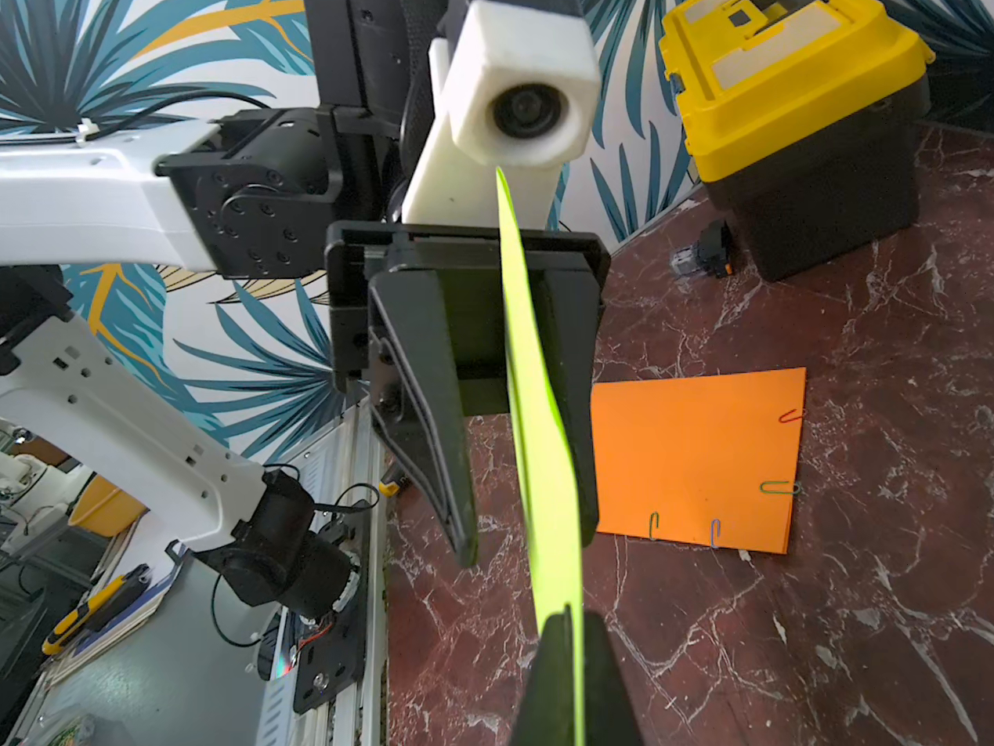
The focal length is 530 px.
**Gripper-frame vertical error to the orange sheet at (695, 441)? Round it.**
0.18 meters down

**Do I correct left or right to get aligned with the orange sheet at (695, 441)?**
Right

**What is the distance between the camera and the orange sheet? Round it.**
Approximately 0.44 meters

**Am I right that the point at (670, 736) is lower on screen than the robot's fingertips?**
Yes

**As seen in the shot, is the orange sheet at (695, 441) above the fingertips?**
Yes

